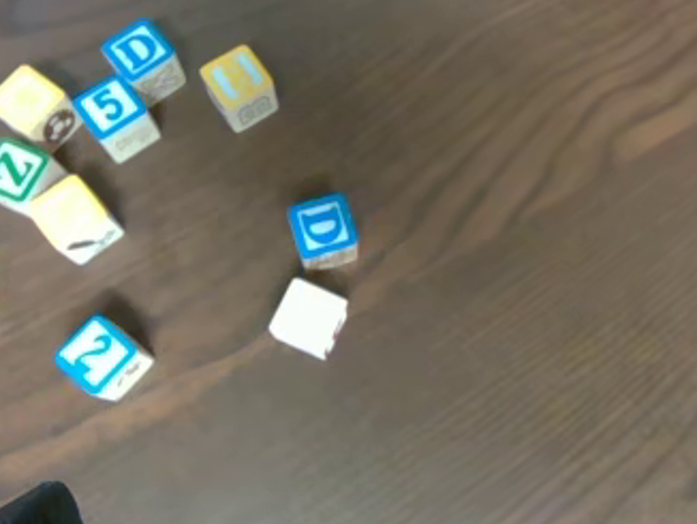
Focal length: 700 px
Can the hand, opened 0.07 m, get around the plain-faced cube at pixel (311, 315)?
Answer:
yep
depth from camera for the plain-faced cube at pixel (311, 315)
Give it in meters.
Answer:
roughly 0.357 m
